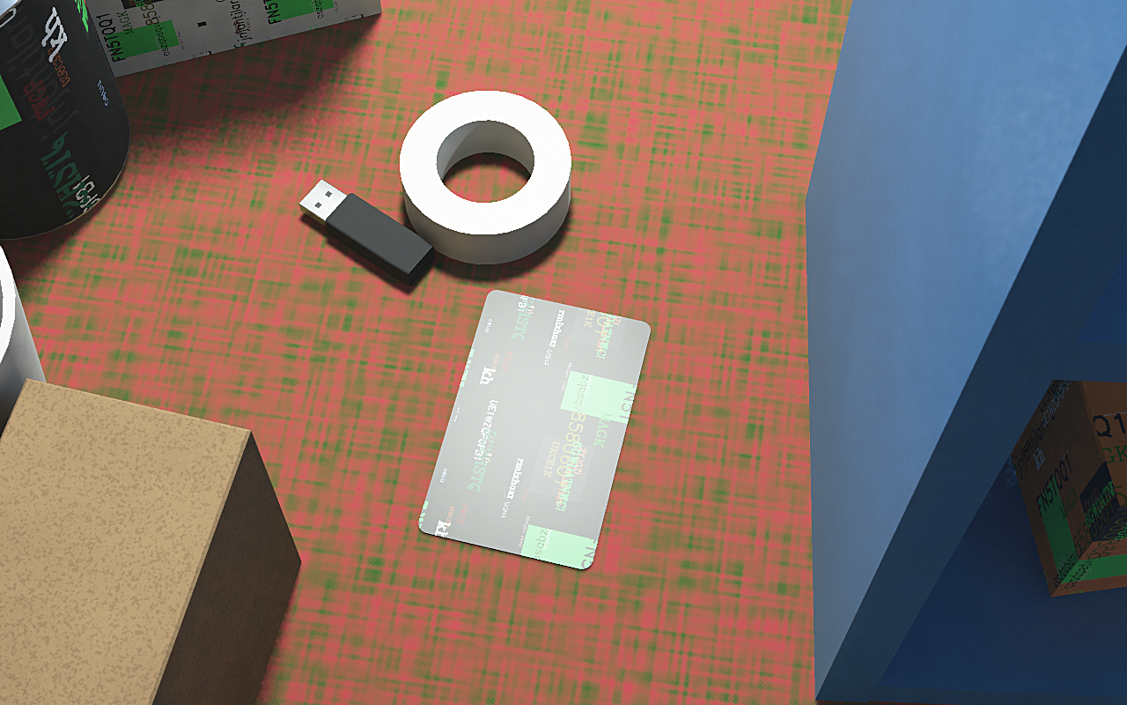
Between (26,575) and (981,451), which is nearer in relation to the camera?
(981,451)

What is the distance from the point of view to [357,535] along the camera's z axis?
1.714 feet

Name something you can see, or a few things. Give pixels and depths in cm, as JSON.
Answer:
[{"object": "plug", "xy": [369, 232], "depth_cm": 56.0}]

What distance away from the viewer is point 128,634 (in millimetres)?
408

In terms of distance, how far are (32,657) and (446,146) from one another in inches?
9.12

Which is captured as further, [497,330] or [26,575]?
[497,330]

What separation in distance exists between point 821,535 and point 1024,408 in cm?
18.5

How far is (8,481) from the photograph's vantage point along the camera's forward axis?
426mm

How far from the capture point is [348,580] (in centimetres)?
51.6

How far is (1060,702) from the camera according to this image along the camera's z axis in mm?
493

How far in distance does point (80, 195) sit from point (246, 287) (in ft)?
0.201

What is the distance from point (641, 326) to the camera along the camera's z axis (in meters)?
0.554

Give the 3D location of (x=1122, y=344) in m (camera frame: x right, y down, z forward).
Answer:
(0.096, -0.001, 0.299)

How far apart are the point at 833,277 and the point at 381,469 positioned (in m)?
0.149

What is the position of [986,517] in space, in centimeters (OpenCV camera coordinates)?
(12.4, 4.9, 50.9)

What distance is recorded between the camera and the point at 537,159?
0.561 metres

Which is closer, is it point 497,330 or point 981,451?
point 981,451

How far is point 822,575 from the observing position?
1.622ft
